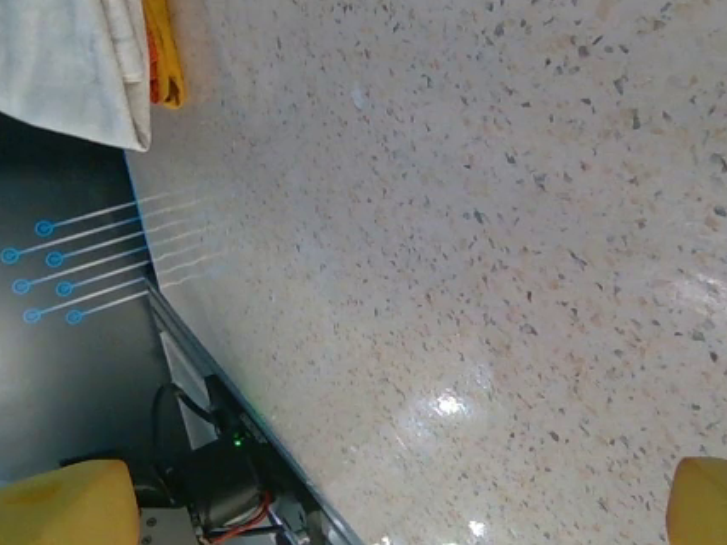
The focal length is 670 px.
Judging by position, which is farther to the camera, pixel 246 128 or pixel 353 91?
pixel 246 128

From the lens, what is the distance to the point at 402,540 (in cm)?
35.5

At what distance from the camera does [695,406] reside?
6.25 inches

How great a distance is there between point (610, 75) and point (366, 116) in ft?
0.370

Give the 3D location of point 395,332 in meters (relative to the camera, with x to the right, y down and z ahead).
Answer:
(0.014, 0.025, 0.284)

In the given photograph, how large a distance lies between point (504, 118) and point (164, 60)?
0.293 meters

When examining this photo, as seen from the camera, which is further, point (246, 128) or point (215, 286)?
point (215, 286)

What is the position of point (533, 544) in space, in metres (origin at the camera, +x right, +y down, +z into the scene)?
(0.063, 0.099, 0.245)

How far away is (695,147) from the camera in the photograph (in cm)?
13.6

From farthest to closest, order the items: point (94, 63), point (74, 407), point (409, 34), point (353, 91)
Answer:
point (74, 407) > point (94, 63) > point (353, 91) > point (409, 34)

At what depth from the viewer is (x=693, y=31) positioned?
0.127 metres

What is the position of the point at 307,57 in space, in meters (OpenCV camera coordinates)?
(-0.023, -0.088, 0.270)

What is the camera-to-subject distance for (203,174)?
450mm

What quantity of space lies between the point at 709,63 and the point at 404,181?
12.4 cm

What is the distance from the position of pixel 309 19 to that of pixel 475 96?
0.329ft

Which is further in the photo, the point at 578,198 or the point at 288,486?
the point at 288,486

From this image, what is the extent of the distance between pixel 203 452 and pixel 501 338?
0.383 m

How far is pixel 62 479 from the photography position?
86mm

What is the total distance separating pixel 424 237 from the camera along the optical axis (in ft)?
0.783

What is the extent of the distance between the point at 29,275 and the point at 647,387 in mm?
685

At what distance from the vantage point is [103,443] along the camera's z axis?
0.828m

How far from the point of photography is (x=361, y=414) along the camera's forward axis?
346 mm

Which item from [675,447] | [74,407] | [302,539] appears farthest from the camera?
[74,407]
